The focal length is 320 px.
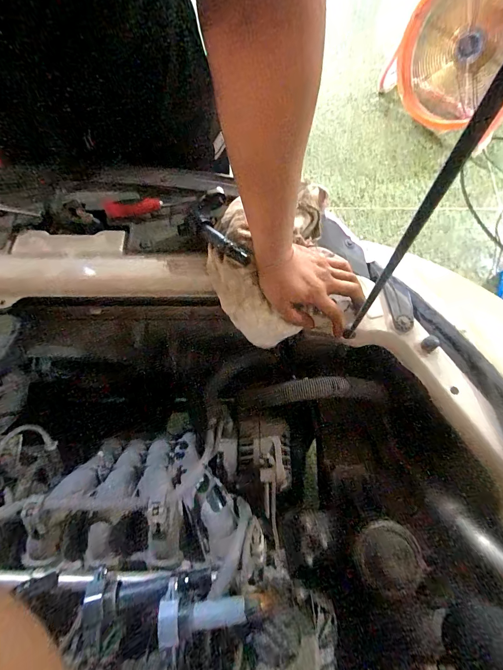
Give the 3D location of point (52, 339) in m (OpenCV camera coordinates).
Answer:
(-0.333, 0.008, 0.533)

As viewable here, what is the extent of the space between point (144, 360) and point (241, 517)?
1.001ft

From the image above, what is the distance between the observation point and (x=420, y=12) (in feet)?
4.27

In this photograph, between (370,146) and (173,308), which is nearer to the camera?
(173,308)

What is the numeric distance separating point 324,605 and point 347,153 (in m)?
1.60

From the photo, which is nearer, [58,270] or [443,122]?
[58,270]

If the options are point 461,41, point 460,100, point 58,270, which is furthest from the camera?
point 460,100

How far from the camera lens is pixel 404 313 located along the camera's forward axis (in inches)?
18.90

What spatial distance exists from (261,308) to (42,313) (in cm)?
36.6

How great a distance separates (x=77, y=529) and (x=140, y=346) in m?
0.28

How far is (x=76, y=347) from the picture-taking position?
1.791ft

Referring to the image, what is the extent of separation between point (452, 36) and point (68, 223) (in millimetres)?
1602

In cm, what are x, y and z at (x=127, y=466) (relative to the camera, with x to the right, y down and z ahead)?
(-19.0, 20.2, 48.9)

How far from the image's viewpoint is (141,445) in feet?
1.76

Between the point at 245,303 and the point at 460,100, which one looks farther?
the point at 460,100

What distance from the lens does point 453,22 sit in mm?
1226

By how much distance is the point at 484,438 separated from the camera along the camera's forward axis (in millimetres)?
422

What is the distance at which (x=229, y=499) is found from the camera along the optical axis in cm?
45.7

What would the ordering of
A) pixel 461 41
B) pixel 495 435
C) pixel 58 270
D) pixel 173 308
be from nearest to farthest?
pixel 495 435 < pixel 58 270 < pixel 173 308 < pixel 461 41

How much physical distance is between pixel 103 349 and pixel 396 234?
1248mm

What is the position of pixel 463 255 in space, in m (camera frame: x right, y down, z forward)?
(0.882, -0.329, 1.326)

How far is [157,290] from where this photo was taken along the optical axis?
0.51 metres

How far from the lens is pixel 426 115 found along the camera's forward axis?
1423mm
